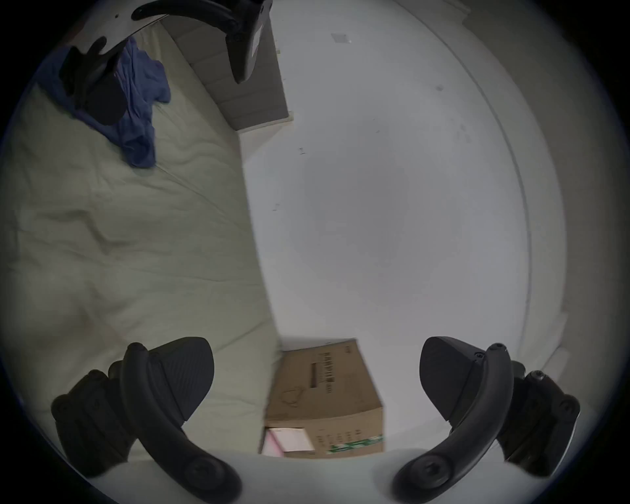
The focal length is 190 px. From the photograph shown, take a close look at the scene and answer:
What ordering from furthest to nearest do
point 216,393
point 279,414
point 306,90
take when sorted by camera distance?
point 306,90
point 279,414
point 216,393

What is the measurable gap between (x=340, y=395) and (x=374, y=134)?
1575 millimetres

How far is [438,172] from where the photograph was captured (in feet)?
3.623

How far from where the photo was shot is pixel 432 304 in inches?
43.94

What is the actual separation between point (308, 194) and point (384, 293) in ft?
2.575

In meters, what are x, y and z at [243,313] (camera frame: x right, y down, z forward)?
(-0.300, 0.260, 0.725)

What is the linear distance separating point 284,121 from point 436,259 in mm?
1365

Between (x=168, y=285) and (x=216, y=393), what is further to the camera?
(x=216, y=393)

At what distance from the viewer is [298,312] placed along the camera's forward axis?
112.4cm

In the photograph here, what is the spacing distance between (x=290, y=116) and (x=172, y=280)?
3.599 ft

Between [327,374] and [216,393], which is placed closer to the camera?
[216,393]

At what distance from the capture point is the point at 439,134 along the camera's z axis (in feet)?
3.611

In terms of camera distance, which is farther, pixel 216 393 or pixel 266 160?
pixel 266 160

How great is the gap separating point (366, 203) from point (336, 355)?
98.0cm

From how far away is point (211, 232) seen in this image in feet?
1.911

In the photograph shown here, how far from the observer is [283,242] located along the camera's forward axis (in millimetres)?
1111

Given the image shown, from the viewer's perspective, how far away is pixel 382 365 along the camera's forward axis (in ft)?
3.722

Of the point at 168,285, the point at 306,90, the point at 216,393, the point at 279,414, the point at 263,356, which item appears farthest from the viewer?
the point at 306,90

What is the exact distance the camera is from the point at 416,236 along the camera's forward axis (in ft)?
3.638

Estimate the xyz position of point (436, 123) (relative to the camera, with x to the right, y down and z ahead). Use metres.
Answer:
(1.018, -1.079, 1.099)

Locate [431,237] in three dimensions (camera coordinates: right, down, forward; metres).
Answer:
(0.794, -0.104, 1.109)

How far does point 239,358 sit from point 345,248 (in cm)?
81.9

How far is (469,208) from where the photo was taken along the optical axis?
111.1 centimetres
